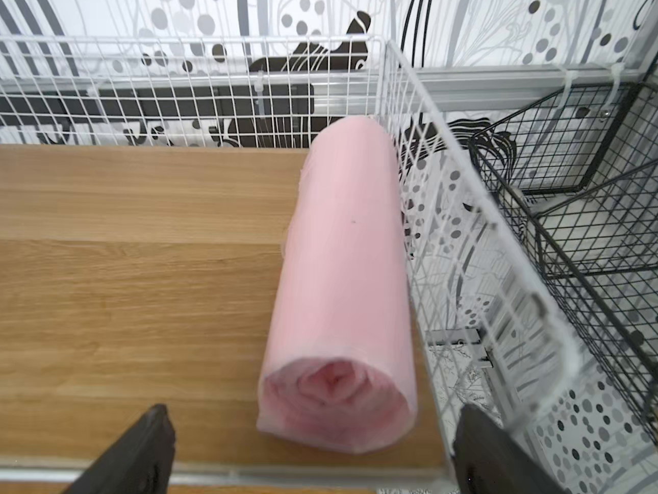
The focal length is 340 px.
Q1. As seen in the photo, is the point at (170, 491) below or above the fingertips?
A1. below

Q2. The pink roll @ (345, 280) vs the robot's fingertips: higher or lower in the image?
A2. higher

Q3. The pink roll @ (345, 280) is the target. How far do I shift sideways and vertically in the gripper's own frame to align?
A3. 0.9 centimeters right, 2.6 centimeters up

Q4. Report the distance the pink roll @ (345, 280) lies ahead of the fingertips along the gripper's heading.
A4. 2.6 centimeters

